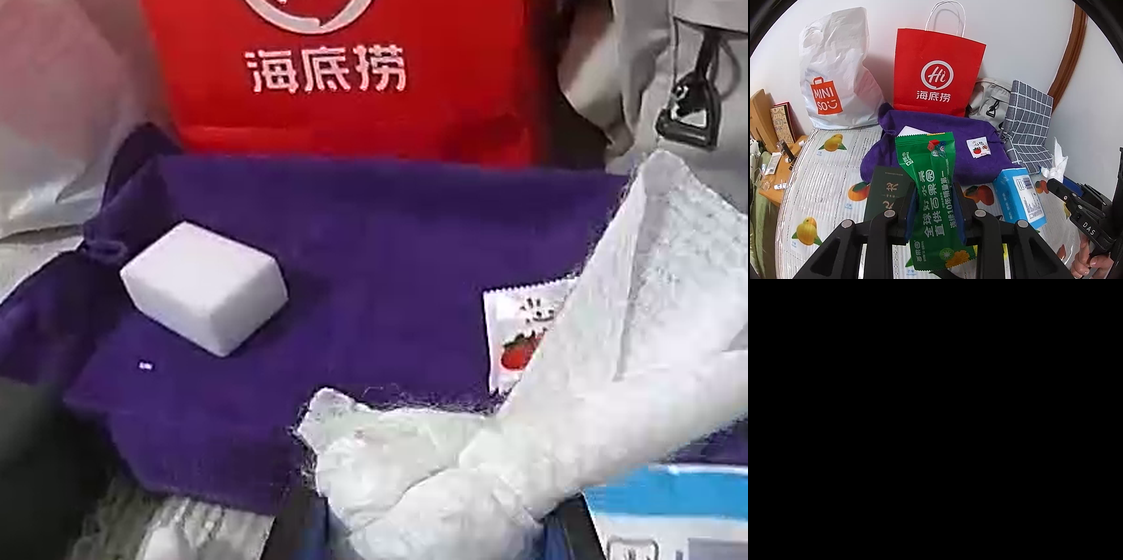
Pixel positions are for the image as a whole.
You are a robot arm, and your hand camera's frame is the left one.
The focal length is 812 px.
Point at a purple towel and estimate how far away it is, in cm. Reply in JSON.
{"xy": [366, 271], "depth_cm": 43.3}
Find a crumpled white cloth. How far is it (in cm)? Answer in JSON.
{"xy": [550, 401], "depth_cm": 12.5}
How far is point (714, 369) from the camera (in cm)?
11.8
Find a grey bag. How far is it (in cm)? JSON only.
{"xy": [668, 21], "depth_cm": 39.0}
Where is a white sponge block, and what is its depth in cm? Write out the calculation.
Location: (202, 271)
Edges: (177, 333), (231, 239)
Size in the image = sqrt((231 - 177)^2 + (333 - 239)^2) = 108 px
True size ≈ 5.6 cm
Distance from the camera = focal length * true size / size in the image = 812 * 5.6 / 108 = 42.1 cm
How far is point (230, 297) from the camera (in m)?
0.381
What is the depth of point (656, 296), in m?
0.131
